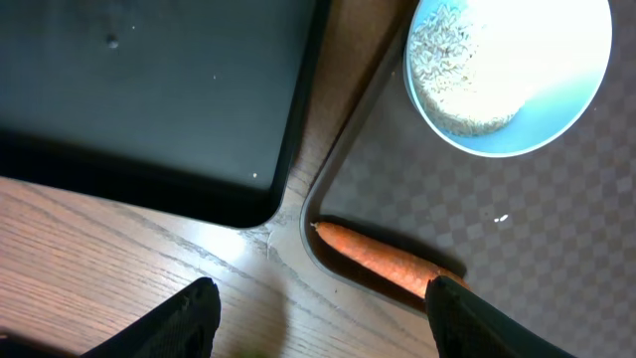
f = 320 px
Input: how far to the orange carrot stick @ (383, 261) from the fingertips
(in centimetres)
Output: 15.0cm
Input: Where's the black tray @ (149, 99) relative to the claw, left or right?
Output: left
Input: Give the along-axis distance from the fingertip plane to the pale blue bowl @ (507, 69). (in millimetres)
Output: 157mm
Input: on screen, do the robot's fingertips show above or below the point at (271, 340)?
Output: above
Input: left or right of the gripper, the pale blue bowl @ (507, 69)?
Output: right
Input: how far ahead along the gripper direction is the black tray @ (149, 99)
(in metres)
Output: 0.151m
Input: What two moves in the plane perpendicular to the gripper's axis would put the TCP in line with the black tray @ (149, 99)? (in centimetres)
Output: 11.7cm to the left; 2.4cm up
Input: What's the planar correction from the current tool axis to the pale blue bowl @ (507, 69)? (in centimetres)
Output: 12.7cm to the right; 4.4cm up
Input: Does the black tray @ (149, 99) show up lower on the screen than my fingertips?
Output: no
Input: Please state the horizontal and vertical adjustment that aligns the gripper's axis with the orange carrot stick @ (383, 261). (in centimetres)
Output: 4.6cm to the right; 8.5cm down
